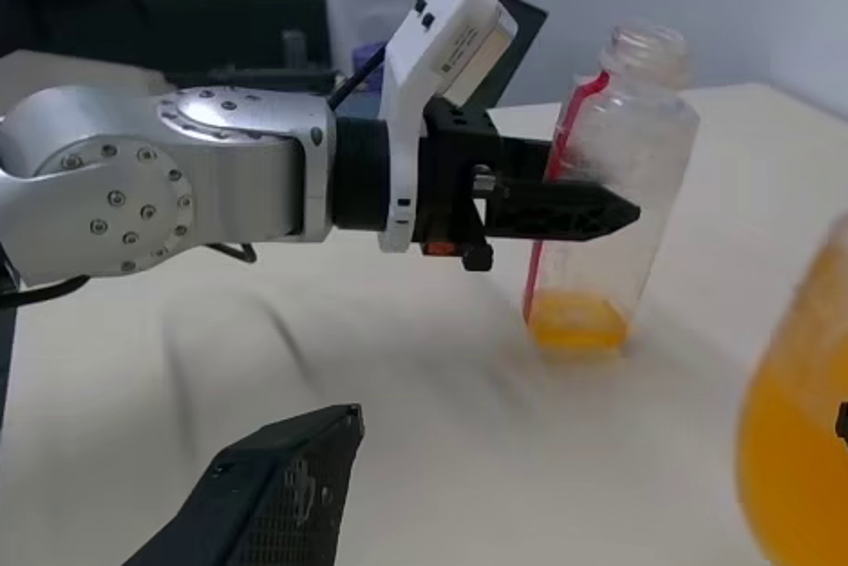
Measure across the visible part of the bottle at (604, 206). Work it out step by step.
Actual span ~ 16.7 cm
Opposite edges: (564, 347), (656, 25)
Span in the image = sqrt((656 - 564)**2 + (347 - 25)**2) = 335 px
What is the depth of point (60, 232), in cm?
24.9
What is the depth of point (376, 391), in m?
0.372
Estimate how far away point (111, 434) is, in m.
0.334
